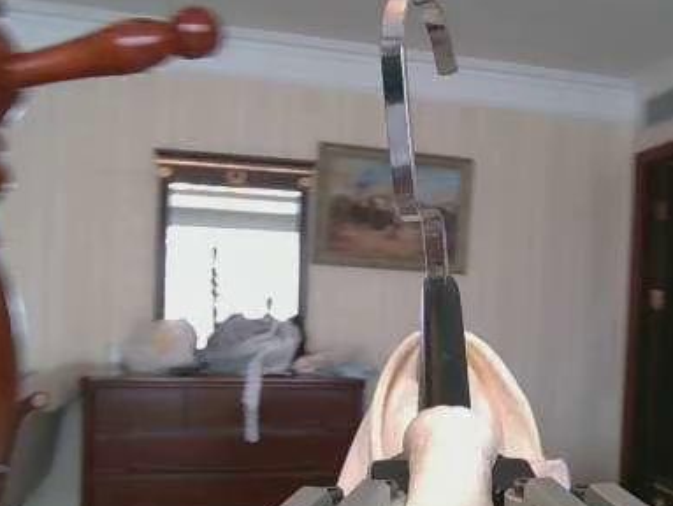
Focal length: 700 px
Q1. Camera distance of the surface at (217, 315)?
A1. approx. 340.0cm

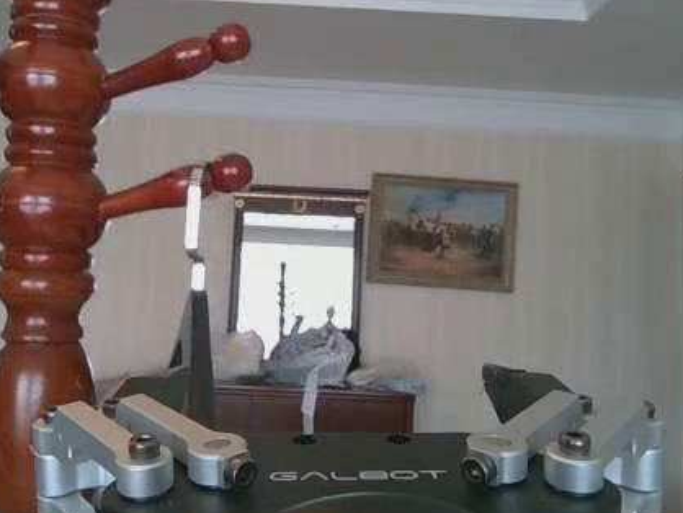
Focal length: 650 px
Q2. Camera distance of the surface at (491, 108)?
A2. approx. 368.1cm

